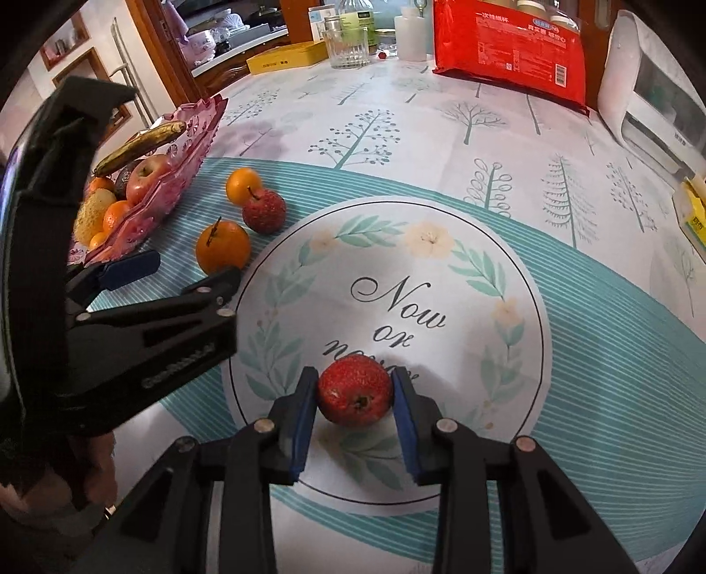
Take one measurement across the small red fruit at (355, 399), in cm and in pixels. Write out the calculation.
True size: about 3.2 cm
Opposite edges: (355, 353), (355, 427)
Apparent size = 427 - 353 = 74 px
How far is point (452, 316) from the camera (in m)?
0.147
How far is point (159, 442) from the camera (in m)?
0.132
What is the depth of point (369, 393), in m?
0.104
